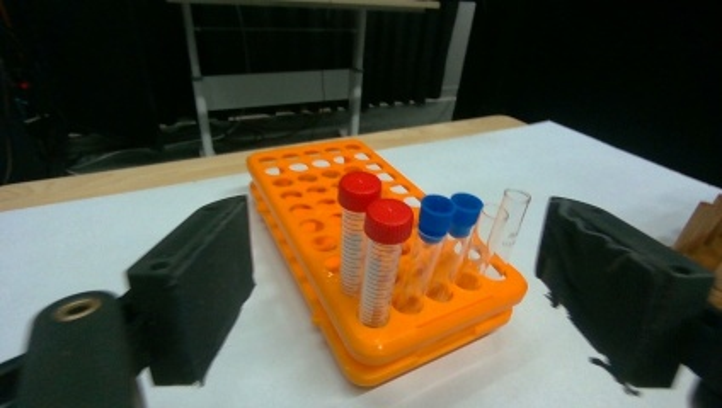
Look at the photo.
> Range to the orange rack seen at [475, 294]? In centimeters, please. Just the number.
22
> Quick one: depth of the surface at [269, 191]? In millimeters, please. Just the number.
304
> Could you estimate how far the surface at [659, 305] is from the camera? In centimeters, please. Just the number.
6
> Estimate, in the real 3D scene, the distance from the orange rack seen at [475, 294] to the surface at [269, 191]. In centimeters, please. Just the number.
18
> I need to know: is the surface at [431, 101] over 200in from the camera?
No
